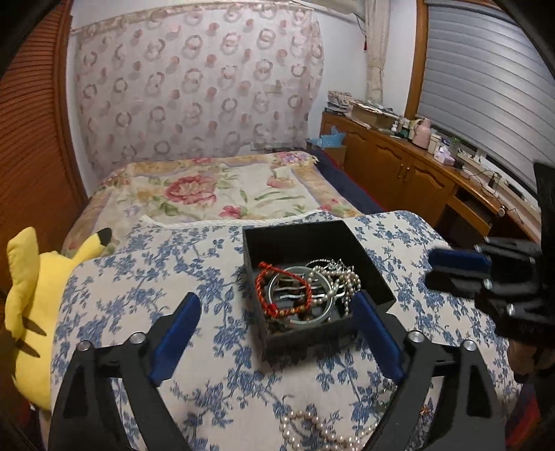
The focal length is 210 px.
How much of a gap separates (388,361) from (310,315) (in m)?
0.154

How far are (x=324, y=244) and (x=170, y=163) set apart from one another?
1.194m

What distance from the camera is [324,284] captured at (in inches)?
8.74

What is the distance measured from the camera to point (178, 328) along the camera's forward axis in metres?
0.084

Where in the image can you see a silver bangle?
(298, 323)

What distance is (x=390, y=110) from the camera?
1.550 metres

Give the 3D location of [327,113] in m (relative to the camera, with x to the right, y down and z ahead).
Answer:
(0.516, -1.257, 1.891)

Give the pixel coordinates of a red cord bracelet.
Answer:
[263, 288]

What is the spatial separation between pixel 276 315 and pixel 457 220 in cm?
156.5

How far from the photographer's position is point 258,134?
1.895 meters

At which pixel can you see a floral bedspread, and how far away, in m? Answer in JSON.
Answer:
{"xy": [225, 191], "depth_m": 0.964}

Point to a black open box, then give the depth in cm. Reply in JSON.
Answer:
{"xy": [277, 239], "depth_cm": 25.2}

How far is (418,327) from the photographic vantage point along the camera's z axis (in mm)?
211

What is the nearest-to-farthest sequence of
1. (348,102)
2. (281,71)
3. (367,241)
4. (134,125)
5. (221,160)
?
(367,241) → (221,160) → (134,125) → (281,71) → (348,102)

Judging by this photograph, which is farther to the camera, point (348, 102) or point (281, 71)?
point (348, 102)

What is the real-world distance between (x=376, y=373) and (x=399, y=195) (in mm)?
1494

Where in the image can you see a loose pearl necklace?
(312, 430)

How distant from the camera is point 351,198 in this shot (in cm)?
100.7

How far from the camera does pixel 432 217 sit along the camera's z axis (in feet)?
3.700

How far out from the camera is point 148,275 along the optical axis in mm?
239

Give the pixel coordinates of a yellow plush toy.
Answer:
(34,295)

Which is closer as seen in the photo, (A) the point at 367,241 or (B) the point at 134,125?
(A) the point at 367,241

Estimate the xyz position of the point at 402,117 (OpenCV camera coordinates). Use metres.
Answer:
(1.123, -1.071, 1.458)
